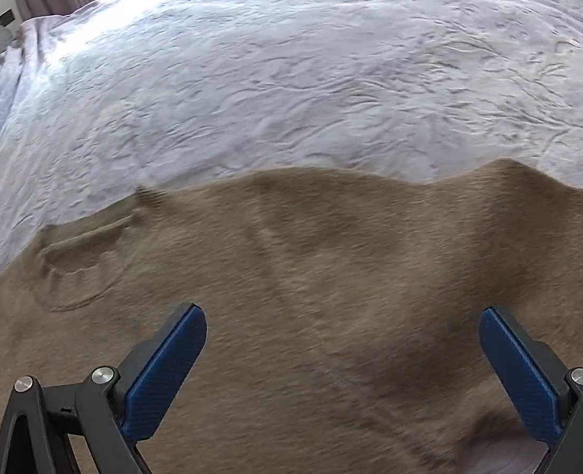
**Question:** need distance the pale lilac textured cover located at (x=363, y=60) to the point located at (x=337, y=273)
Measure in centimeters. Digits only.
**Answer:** 20.4

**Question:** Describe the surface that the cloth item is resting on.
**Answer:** It is resting on a pale greyish-lilac, wrinkled fabric cover.

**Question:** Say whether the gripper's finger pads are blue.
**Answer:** Yes, they're blue.

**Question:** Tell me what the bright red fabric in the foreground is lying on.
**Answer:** The fabric is brown, not red; it's on a pale, wrinkled cover.

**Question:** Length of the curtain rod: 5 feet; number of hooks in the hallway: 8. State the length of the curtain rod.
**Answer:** 5 feet

